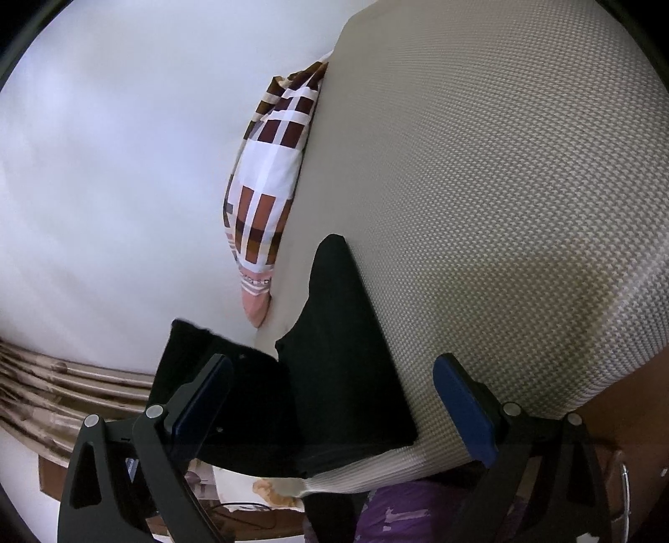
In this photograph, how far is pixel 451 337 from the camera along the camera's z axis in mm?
130

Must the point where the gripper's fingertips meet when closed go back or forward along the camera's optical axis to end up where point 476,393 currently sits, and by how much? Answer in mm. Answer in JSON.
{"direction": "back", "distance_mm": 55}

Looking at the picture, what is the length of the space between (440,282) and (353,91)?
0.301 meters

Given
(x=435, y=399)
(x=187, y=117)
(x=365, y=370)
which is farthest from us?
(x=187, y=117)

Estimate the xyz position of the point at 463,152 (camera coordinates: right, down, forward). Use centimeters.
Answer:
(7.7, -7.8, 12.5)

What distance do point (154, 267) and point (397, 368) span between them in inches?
36.47

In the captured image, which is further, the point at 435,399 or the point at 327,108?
the point at 327,108

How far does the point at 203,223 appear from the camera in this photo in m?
0.732

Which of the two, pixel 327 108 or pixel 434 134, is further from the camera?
pixel 327 108

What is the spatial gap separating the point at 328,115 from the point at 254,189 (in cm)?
24.1

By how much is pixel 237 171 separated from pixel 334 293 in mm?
534

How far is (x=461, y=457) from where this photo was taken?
0.106 metres

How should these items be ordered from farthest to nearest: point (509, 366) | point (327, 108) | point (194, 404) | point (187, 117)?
point (187, 117) > point (327, 108) > point (509, 366) > point (194, 404)

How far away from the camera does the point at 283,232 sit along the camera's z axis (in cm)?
58.0

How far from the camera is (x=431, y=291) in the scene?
150mm

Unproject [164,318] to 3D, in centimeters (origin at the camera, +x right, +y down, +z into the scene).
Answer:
(-73.3, 14.6, 94.1)

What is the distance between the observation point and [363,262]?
9.21 inches

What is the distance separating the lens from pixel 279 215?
0.551 m

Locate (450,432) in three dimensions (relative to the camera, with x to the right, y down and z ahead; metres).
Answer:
(0.065, 0.083, 0.117)

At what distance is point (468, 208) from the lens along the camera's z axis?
0.125 metres

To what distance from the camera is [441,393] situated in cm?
9.6

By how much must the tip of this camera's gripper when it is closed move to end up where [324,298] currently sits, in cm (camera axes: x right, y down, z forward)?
(-1.1, -2.2, 12.2)

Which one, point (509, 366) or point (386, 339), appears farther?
point (386, 339)

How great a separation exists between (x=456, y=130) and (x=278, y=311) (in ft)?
1.801

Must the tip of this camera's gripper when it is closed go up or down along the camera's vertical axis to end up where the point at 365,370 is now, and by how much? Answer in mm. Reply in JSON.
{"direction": "down", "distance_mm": 26}

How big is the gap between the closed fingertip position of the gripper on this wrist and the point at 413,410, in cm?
7.2

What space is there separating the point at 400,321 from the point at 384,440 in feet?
0.271
